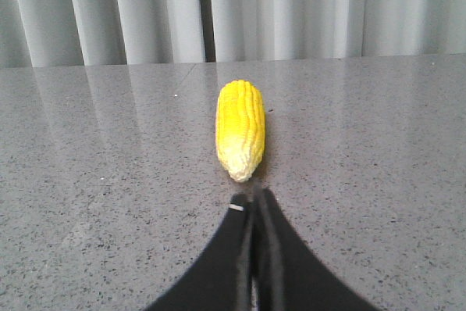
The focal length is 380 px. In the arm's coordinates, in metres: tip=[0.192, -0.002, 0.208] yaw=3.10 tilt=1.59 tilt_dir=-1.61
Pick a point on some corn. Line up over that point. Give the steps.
Corn: at (240, 129)
Going straight down, the gripper lands: below the picture
Offset right in the picture ≈ -0.016 m
Offset up in the picture ≈ 0.206 m
Picture right, in the arm's axes = (cos(yaw), sin(yaw)) = (cos(3.10), sin(3.10)) = (-0.999, 0.042)
Picture up, in the arm's axes = (-sin(yaw), cos(yaw)) = (-0.042, -0.999)
Move = offset right · picture right + offset up · picture up = -0.016 · (-0.999, 0.042) + 0.206 · (-0.042, -0.999) = (0.007, -0.206) m
New position = tip + move = (0.192, -0.002) + (0.007, -0.206) = (0.199, -0.208) m
Length of the move = √(0.007² + (-0.206)²) = 0.206 m
Lined up already (within 0.02 m)? 0.206 ≥ 0.02, so no
